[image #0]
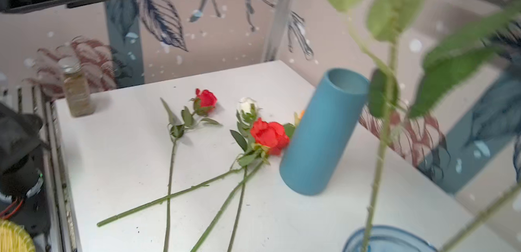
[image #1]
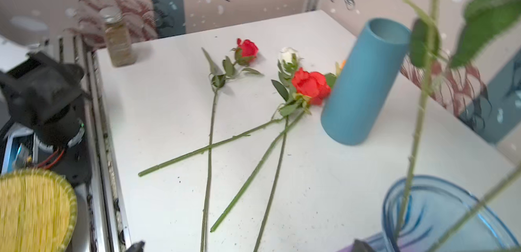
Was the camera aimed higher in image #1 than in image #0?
No

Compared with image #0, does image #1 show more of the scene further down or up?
Down

